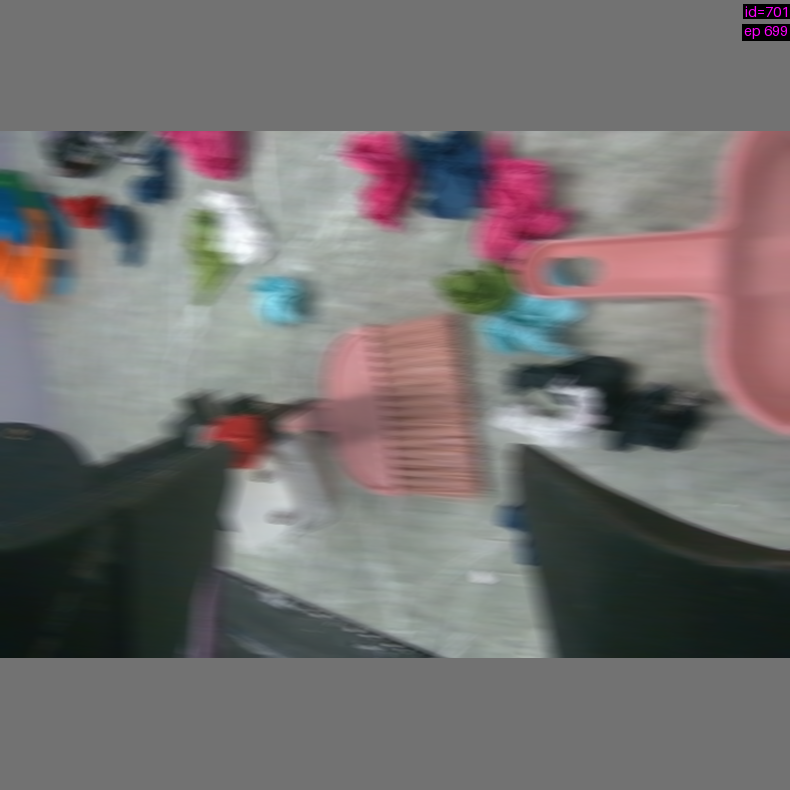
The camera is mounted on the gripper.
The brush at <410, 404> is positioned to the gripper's right.
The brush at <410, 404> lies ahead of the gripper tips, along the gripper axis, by 12 centimeters.
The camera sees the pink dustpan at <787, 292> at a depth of 20 centimeters.
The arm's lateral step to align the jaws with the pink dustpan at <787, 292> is 18 centimeters to the right.
